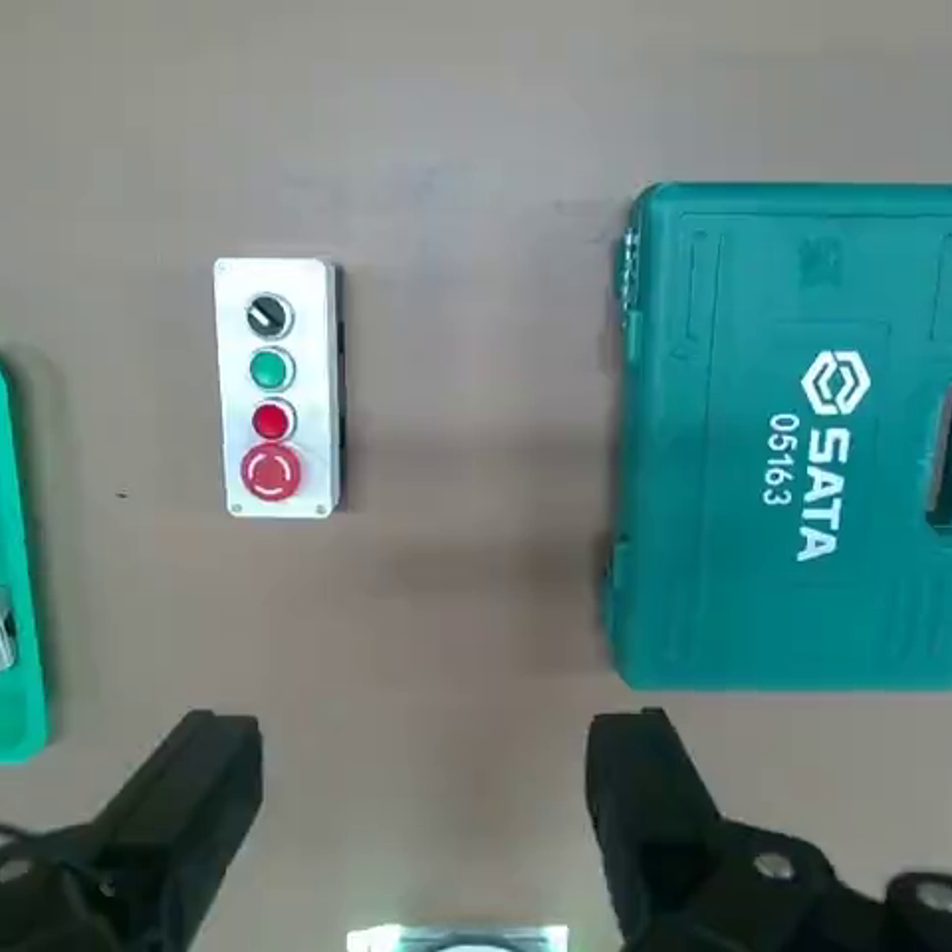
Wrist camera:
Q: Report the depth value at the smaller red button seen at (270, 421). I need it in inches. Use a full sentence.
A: From the lens, the smaller red button seen at (270, 421) is about 19.5 inches away.
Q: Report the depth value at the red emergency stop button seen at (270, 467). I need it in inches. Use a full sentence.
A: From the lens, the red emergency stop button seen at (270, 467) is about 19.4 inches away.
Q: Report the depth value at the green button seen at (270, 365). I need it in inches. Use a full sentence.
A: From the lens, the green button seen at (270, 365) is about 19.3 inches away.
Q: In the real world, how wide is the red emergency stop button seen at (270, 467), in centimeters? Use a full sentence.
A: The width across the red emergency stop button seen at (270, 467) works out to 3.8 centimeters.
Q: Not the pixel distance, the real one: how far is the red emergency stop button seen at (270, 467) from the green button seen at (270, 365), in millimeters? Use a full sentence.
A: The red emergency stop button seen at (270, 467) and the green button seen at (270, 365) are 65 millimeters apart.
